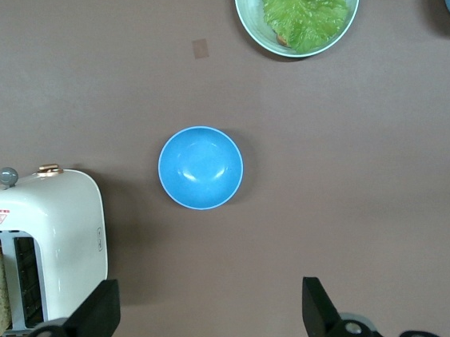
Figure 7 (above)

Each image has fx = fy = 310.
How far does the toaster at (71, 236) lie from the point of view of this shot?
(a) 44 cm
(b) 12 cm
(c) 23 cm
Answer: (a)
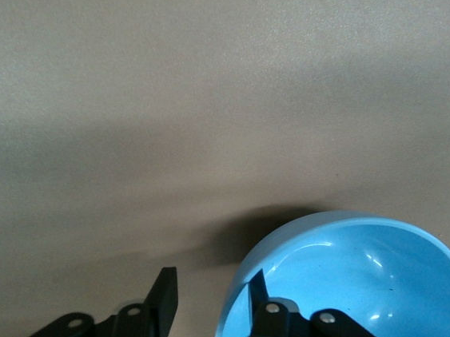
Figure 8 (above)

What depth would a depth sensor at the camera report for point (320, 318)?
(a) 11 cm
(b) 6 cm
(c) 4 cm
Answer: (a)
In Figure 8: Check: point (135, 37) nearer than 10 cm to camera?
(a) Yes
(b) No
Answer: (b)
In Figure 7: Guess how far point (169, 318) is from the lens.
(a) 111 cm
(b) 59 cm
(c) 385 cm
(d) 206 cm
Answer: (b)
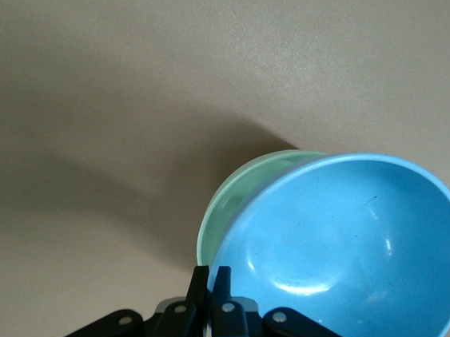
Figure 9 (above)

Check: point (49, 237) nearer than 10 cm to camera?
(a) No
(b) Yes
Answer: (a)
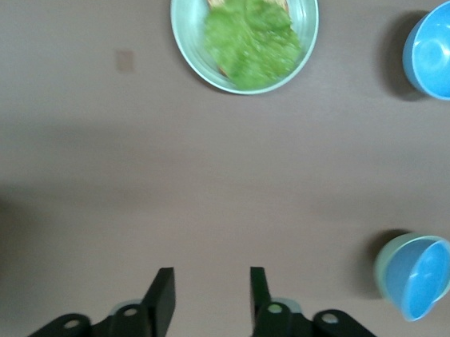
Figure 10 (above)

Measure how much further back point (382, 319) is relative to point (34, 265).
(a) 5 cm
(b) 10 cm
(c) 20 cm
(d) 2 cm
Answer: (b)
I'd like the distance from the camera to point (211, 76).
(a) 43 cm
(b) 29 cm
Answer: (a)
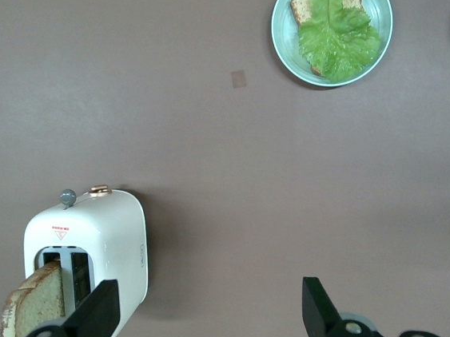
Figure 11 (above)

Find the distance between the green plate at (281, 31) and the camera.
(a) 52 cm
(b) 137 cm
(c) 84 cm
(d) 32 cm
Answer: (a)
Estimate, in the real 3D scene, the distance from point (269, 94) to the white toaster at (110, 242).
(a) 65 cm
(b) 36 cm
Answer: (b)
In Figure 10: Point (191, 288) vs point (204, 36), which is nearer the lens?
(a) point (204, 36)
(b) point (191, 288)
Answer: (a)
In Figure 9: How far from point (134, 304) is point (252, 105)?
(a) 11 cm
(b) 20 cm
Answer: (b)
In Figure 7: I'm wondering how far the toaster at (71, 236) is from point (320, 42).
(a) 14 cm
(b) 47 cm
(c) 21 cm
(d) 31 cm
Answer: (b)
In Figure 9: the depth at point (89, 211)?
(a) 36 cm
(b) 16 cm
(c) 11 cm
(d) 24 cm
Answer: (d)
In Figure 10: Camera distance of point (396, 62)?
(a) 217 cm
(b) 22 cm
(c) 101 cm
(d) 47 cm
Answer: (d)
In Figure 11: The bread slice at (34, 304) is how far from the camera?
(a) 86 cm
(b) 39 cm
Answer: (b)
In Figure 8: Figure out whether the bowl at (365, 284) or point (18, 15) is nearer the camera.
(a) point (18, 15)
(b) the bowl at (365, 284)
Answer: (a)
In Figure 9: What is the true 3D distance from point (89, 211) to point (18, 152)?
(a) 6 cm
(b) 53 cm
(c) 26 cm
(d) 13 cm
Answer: (a)
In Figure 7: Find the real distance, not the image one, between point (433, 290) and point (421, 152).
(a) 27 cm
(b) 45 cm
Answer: (a)
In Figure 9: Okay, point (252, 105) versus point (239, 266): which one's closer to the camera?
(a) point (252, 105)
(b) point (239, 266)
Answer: (b)
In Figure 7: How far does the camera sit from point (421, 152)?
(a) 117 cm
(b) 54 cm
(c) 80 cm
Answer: (b)
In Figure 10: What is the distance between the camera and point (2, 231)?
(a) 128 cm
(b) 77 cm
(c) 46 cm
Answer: (c)
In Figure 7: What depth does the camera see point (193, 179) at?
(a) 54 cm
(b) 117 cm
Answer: (a)
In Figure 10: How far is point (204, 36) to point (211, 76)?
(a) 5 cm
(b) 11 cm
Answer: (a)
